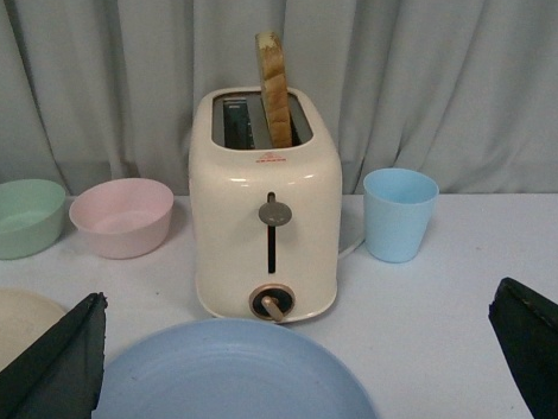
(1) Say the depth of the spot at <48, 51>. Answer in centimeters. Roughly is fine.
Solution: 50 centimeters
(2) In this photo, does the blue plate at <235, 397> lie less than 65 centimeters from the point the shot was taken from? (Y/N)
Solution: Y
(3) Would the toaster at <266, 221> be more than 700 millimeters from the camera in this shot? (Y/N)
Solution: N
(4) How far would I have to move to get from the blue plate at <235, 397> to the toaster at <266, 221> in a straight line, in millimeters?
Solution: 141 millimeters
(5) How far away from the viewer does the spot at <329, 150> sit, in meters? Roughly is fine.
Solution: 0.40 meters
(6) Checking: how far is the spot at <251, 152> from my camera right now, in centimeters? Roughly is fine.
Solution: 39 centimeters
